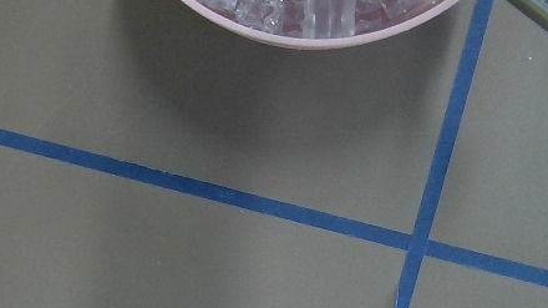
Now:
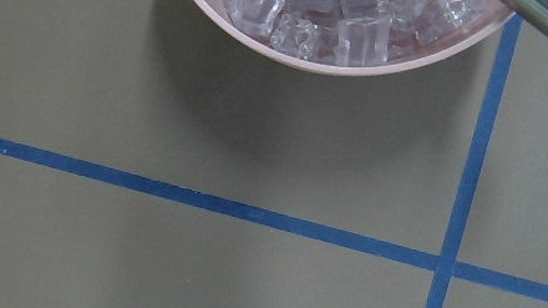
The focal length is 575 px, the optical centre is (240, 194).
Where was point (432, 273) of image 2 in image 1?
[405, 253]
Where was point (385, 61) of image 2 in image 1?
[352, 34]
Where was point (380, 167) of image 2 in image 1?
[351, 145]
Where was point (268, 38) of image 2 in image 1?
[232, 11]
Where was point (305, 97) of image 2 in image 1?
[275, 75]
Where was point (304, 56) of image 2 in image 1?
[269, 30]
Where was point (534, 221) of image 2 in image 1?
[507, 198]
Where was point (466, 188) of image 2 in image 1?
[438, 166]
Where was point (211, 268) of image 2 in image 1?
[180, 250]
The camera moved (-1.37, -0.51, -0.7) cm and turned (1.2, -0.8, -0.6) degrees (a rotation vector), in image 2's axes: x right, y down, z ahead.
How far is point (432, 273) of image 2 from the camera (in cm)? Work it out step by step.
In image 1: (405, 253)
Lens distortion: small
Without the rotation = (405, 253) rotated by (-1.2, 0.8, 0.6) degrees = (413, 267)
Parallax in x = 413 − 432 = -19 px
Pixels from centre = 413 − 240 = 173 px
Depth = (focal length × move right − pixels from centre × move ahead) / parallax = (575 × (-1.37) − 173 × (-0.7)) / (-19) = (-787.75 − (-121.1)) / (-19) = -666.65 / (-19) = 35.1 cm
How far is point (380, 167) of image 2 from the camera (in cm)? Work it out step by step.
In image 1: (351, 145)
Lens distortion: small
Without the rotation = (351, 145) rotated by (-1.2, 0.8, 0.6) degrees = (360, 158)
Parallax in x = 360 − 380 = -20 px
Pixels from centre = 360 − 240 = 120 px
Depth = (focal length × move right − pixels from centre × move ahead) / parallax = (575 × (-1.37) − 120 × (-0.7)) / (-20) = (-787.75 − (-84)) / (-20) = -703.75 / (-20) = 35.2 cm
